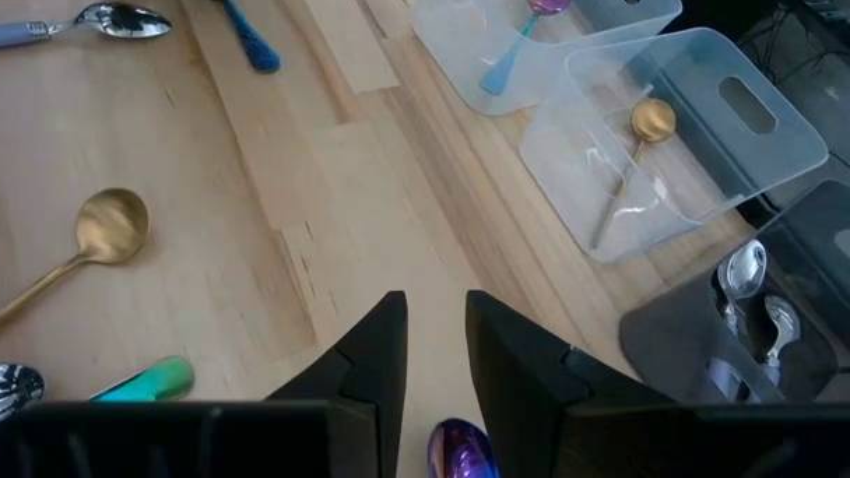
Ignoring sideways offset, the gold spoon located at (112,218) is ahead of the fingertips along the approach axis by 125mm.
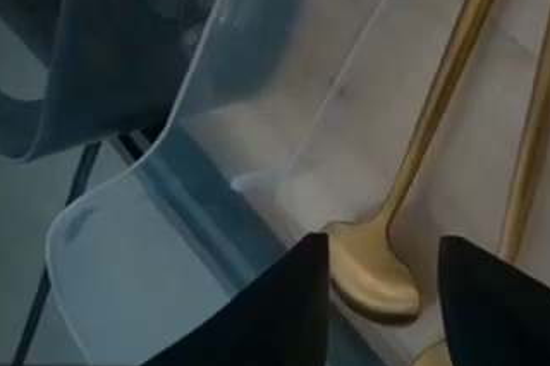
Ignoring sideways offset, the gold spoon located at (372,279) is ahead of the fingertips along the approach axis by 44mm.
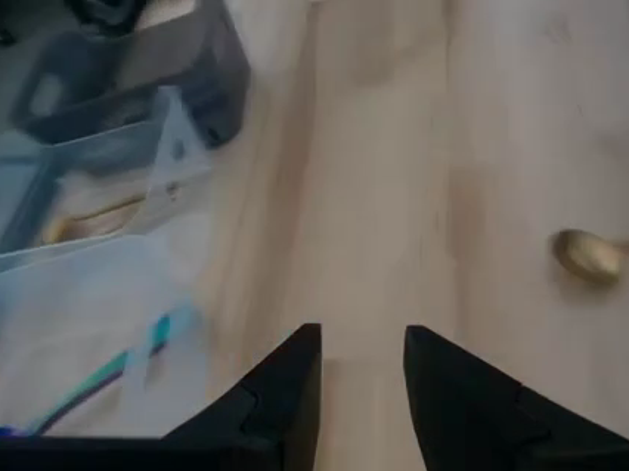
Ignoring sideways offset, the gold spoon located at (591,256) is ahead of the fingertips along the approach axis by 146mm.
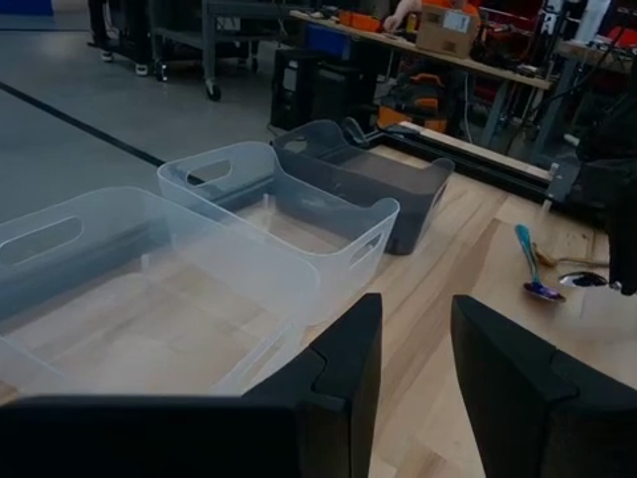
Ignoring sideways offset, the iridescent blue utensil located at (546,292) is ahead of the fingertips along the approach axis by 319mm.
